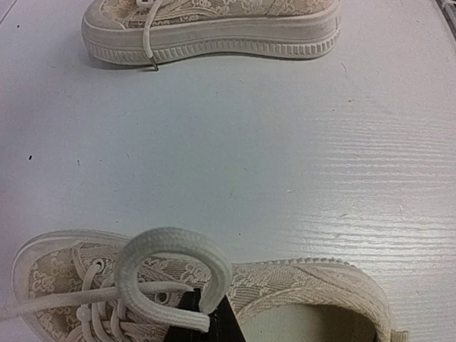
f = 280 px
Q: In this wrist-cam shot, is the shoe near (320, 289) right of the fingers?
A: yes
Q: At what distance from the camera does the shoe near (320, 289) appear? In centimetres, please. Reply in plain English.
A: Estimated at 9.8 cm.
